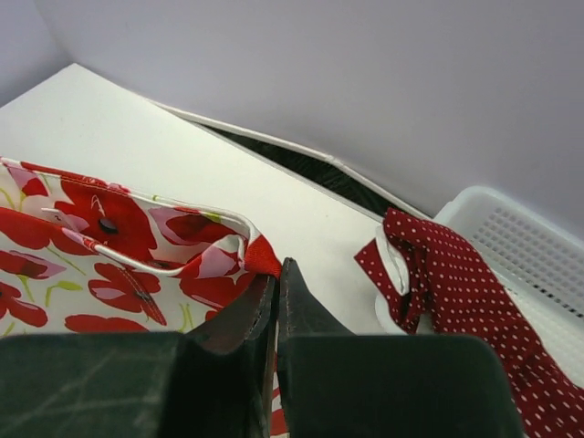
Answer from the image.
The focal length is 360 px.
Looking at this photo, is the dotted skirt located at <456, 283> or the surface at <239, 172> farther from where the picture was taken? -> surface at <239, 172>
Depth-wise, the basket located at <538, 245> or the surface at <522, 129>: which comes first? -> surface at <522, 129>
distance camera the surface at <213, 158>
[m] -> 0.635
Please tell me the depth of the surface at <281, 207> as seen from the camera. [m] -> 0.586
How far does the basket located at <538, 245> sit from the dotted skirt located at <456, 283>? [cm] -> 17.2
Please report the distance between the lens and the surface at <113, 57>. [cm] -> 70.0
